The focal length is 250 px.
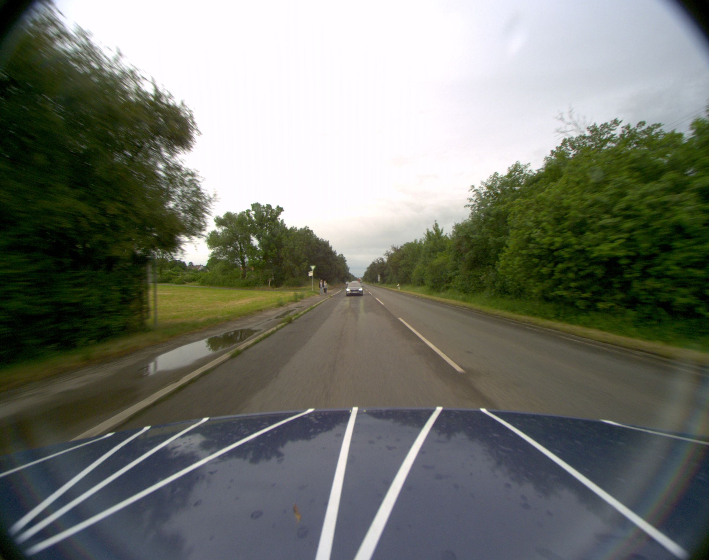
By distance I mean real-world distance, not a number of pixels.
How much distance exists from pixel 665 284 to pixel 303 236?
46.6 meters

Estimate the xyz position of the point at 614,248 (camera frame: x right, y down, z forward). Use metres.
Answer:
(7.59, -0.99, 7.29)

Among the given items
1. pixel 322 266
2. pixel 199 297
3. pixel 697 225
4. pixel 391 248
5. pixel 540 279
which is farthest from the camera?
pixel 391 248

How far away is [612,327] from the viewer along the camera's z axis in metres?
7.85

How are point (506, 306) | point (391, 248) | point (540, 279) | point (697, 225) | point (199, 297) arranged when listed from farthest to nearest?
1. point (391, 248)
2. point (199, 297)
3. point (506, 306)
4. point (540, 279)
5. point (697, 225)

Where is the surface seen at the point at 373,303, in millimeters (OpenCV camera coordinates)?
(1259, 1488, 18046)

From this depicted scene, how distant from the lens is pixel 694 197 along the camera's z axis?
7.03 m

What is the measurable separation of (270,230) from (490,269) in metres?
41.8

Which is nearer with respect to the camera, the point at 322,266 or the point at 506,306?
the point at 506,306

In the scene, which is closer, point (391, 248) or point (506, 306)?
point (506, 306)

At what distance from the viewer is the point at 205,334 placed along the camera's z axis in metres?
7.91

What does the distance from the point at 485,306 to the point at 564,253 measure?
7328 mm

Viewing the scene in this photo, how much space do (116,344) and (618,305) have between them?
15.2m

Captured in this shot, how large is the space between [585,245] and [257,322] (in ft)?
39.8

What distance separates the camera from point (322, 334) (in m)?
8.04

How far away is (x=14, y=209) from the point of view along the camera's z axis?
445 cm

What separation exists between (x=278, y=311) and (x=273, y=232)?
117ft

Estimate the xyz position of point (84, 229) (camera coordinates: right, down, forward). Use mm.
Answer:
(-5664, -1113, 5197)

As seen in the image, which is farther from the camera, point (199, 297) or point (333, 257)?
point (333, 257)

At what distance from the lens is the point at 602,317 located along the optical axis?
8316 millimetres

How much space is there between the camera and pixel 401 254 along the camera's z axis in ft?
171

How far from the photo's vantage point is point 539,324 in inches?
347

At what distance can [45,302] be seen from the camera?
16.0 ft
